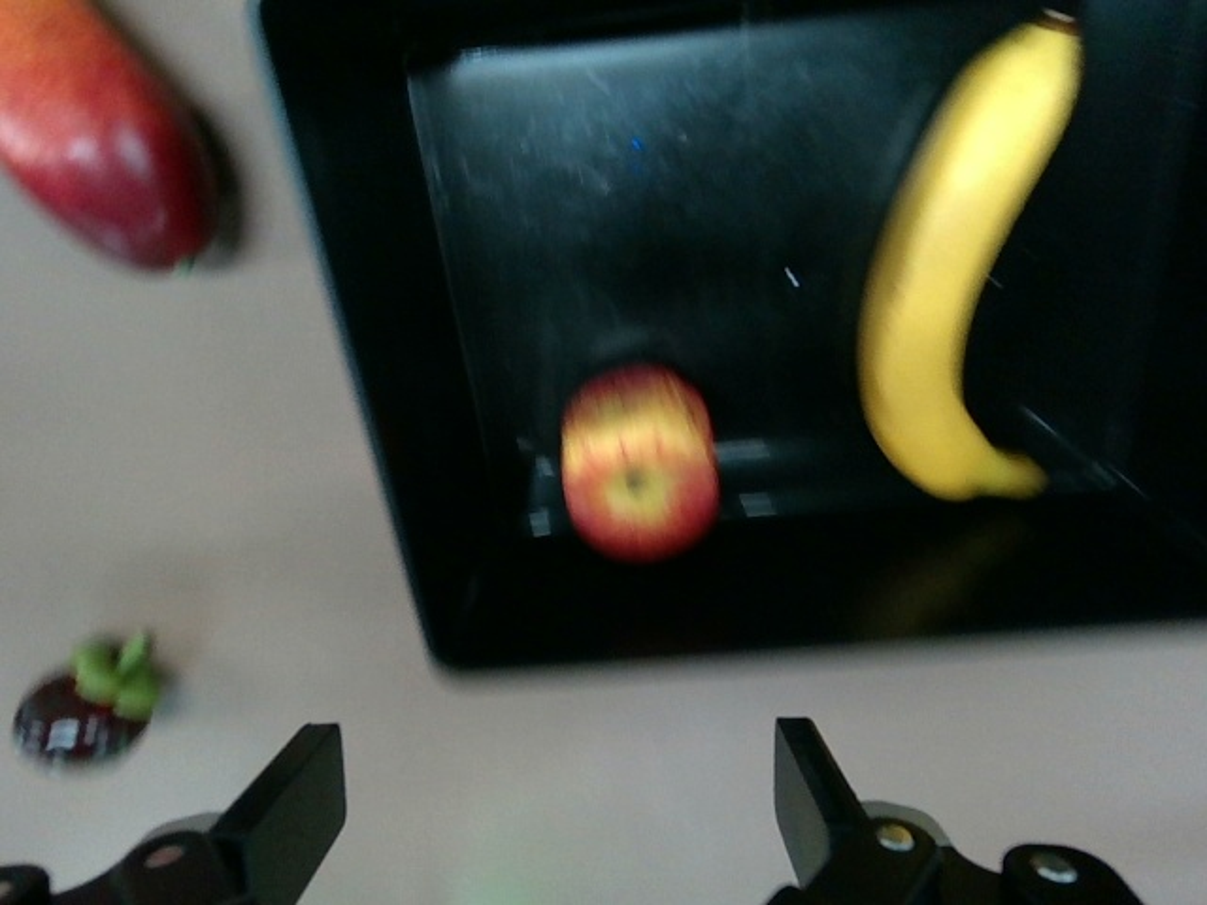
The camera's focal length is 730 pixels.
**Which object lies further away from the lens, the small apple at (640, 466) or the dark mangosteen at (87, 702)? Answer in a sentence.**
I think the dark mangosteen.

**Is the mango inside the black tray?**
No, the mango is outside the tray.

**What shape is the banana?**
It is long and curved.

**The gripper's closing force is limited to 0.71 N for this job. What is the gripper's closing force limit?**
0.71 N

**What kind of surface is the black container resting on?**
It is resting on a plain, light greyish-beige surface.

